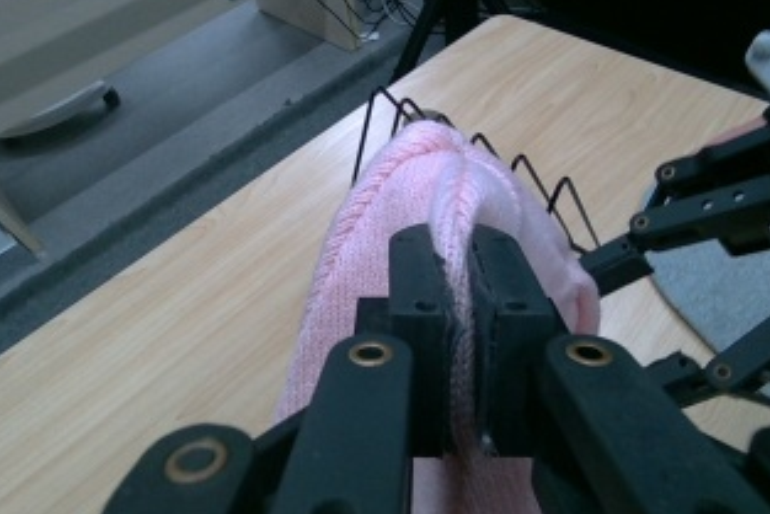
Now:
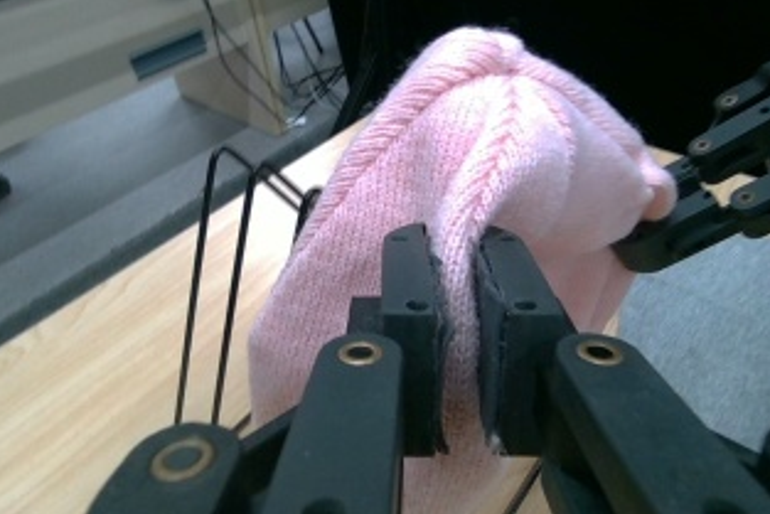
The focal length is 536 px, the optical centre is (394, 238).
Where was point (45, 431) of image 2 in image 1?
[240, 270]
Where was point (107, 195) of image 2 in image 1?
[202, 107]
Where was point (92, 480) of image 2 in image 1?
[276, 299]
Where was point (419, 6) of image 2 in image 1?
out of view
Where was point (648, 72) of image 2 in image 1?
out of view
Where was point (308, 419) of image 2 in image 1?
on the gripper
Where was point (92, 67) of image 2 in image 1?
out of view
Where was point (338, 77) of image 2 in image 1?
out of view
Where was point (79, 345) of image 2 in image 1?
[251, 218]
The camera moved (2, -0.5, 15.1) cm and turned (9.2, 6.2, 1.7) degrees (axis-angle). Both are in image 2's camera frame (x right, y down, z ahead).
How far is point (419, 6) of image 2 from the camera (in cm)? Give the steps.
Same point in image 1: out of view, so can't triangulate
Depth ≈ 139.8 cm
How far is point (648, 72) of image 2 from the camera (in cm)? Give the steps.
Same point in image 1: out of view, so can't triangulate
Depth ≈ 109.4 cm
